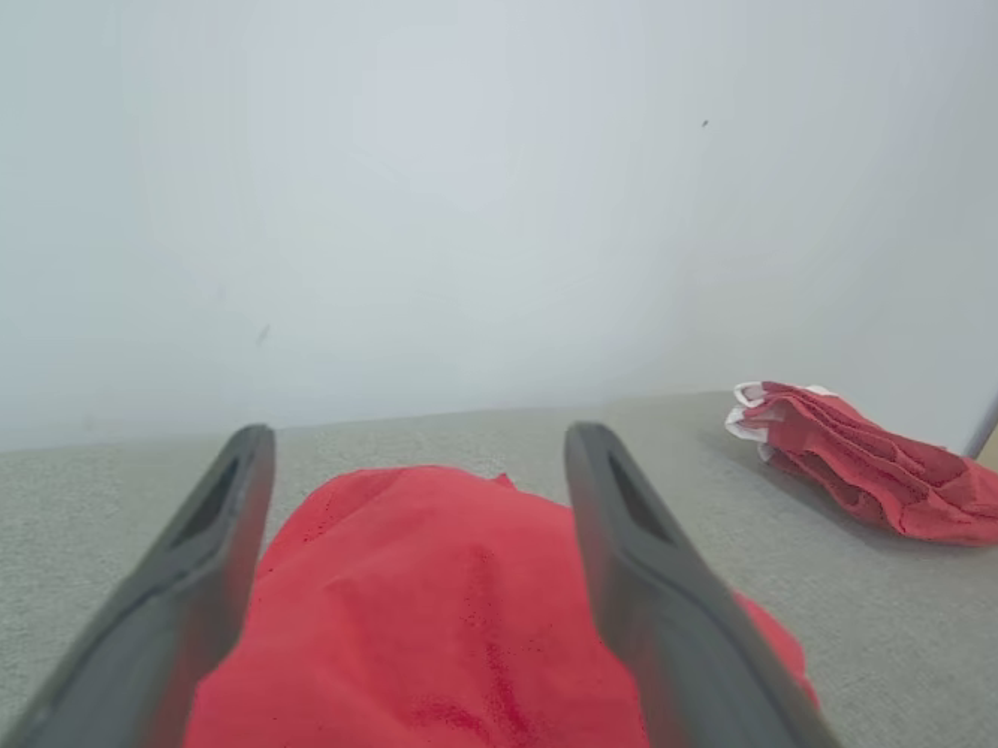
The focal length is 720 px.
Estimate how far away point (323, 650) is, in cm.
19.7
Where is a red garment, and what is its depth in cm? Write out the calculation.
Position in the image: (919, 489)
Edges: (856, 515), (894, 434)
Apparent size = sqrt((894 - 856)^2 + (515 - 434)^2) = 89 px
Physical size ≈ 5.1 cm
Distance = focal length * physical size / apparent size = 720 * 5.1 / 89 = 41.3 cm
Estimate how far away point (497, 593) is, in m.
0.21
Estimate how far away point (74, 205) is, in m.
0.45
